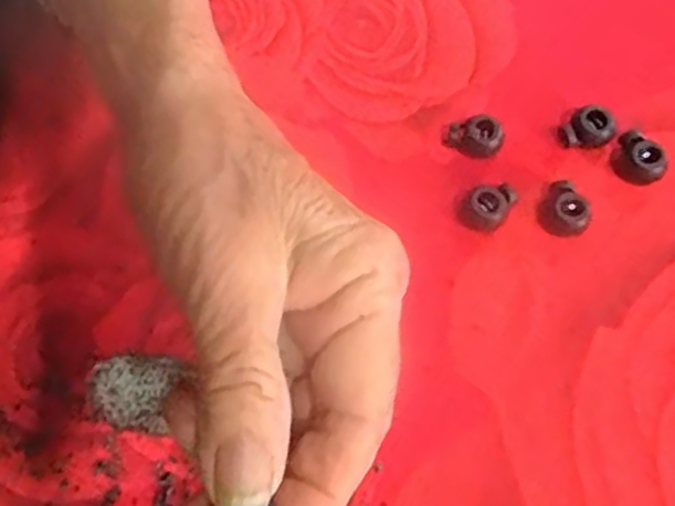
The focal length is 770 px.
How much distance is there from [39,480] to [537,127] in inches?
8.20

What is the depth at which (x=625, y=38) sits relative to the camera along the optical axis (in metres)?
0.301

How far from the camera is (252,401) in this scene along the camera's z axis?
17.8cm

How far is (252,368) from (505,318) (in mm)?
114

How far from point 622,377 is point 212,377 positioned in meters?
0.145

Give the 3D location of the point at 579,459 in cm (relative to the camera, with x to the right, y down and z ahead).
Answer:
(7.6, 6.4, 25.0)

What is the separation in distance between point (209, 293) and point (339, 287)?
0.033m

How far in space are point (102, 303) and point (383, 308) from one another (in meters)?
0.115

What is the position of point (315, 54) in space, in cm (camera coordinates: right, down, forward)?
(-0.9, -7.7, 29.7)

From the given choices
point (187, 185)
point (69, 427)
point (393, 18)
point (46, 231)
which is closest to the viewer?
point (187, 185)

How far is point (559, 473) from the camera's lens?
0.817ft

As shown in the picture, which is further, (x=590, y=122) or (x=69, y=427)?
(x=590, y=122)

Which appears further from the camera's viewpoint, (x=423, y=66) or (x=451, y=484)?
(x=423, y=66)

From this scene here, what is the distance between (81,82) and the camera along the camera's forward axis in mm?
290

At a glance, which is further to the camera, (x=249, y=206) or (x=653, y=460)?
(x=653, y=460)

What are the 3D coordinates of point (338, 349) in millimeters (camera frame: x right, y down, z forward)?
(0, 23, 191)

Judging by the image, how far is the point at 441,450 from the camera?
0.252 meters

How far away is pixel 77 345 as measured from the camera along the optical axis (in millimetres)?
257

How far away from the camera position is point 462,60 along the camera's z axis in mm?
297

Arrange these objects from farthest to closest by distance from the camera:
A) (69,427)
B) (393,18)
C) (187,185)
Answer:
(393,18) → (69,427) → (187,185)

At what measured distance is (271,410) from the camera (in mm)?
179

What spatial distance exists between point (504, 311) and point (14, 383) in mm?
163

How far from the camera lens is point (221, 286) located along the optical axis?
181 millimetres
